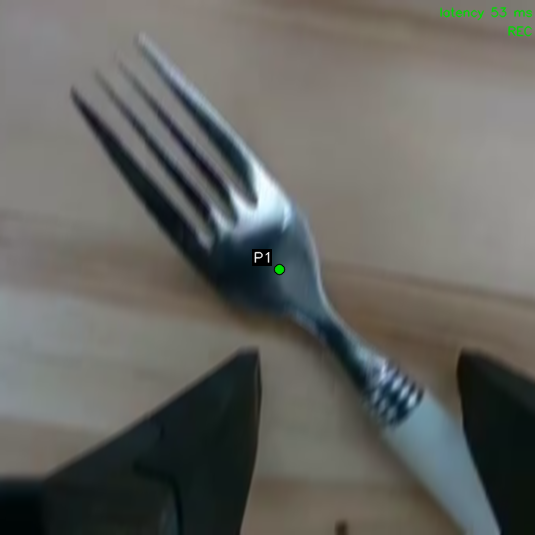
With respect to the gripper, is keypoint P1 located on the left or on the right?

Left

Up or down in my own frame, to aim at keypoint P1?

Up

